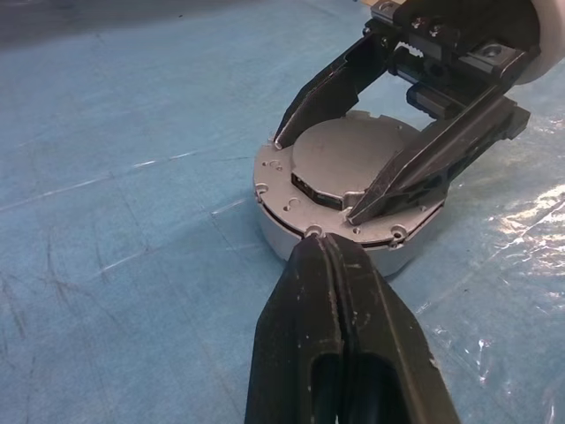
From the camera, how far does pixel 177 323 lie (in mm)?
155

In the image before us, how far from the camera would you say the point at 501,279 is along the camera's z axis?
0.176 m

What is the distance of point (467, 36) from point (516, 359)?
135 millimetres

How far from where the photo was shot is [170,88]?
11.85 inches

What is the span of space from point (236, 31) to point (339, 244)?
1.259 feet

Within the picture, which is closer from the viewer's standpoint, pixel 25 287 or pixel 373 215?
pixel 373 215

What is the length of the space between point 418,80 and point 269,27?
295 mm

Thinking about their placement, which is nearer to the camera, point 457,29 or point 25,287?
point 457,29

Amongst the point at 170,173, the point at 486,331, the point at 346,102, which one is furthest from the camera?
the point at 170,173

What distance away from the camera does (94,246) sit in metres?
0.183

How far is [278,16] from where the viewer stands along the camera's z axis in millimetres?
433

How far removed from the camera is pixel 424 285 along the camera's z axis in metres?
0.172

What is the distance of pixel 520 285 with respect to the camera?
0.174 metres

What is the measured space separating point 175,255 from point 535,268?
0.189 m

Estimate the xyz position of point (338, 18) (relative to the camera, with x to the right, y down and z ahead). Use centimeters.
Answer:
(6.5, -24.3, 43.0)

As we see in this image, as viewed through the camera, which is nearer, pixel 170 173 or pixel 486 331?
pixel 486 331

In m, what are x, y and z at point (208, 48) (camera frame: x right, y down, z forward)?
(-0.082, -0.173, 0.361)

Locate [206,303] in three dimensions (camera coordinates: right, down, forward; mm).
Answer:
(-38, 42, 162)

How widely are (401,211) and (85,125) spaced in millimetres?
240

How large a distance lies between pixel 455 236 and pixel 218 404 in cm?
14.9

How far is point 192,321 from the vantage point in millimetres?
156

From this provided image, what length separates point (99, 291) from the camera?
0.164m

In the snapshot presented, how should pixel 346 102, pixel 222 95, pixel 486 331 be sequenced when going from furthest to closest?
pixel 222 95 > pixel 346 102 > pixel 486 331
